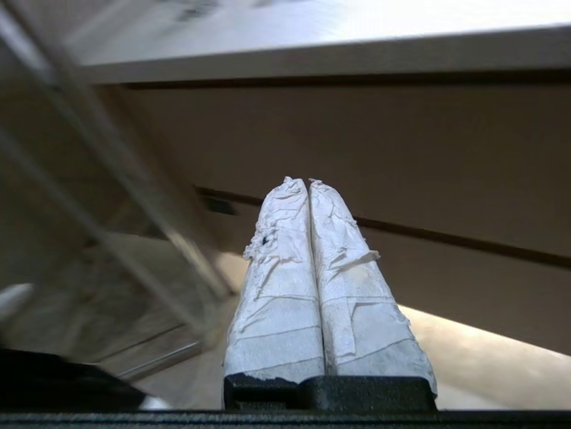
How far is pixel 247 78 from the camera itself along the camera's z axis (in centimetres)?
53.3

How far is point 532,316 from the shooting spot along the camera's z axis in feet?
2.136

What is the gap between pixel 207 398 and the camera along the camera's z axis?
1059 mm

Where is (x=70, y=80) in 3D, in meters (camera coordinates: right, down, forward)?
(-0.395, -0.245, 0.691)

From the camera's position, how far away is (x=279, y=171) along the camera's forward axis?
2.184ft

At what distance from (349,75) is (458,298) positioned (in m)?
0.475

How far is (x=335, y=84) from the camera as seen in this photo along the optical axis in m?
0.477

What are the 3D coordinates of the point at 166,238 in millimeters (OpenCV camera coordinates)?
(-308, 61, 981)

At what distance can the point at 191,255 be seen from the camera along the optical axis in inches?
40.53

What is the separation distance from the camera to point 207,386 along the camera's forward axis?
3.547 feet

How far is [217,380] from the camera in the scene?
1081 mm

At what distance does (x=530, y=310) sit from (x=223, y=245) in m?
0.703

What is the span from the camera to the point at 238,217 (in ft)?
2.902

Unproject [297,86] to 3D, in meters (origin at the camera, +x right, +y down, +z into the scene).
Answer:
(0.015, -0.167, 0.505)
